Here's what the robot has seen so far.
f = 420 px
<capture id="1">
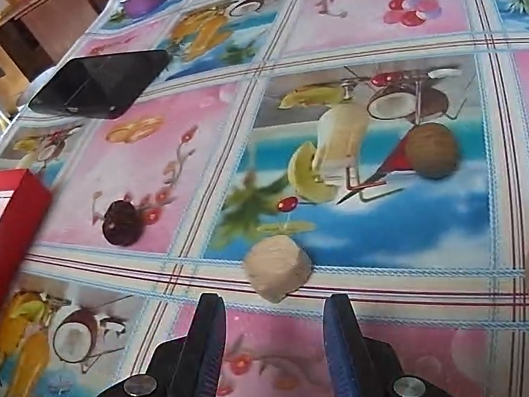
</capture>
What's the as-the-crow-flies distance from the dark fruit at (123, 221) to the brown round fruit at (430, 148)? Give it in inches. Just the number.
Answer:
6.0
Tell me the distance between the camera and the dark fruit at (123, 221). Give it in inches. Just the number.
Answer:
8.3
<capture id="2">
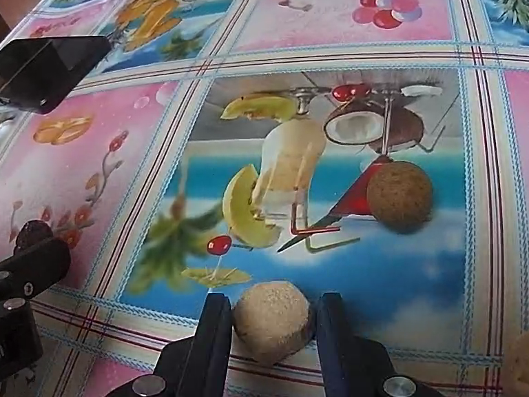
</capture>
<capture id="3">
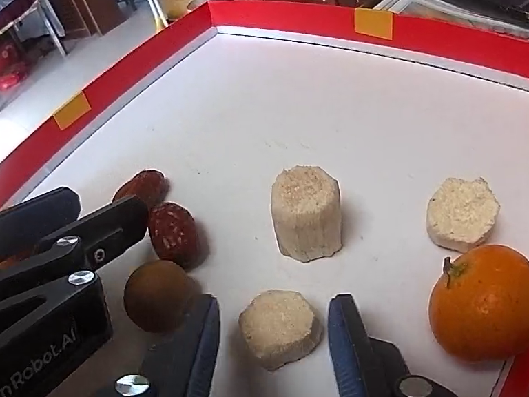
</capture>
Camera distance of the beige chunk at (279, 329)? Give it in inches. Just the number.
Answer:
4.8
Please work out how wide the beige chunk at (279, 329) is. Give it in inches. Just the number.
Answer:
0.9
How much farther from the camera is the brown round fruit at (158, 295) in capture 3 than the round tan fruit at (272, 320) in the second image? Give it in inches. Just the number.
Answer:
0.8
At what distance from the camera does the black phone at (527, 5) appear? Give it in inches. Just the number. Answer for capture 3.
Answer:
9.5
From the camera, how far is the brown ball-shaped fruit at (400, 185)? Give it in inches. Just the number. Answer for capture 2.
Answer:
4.9
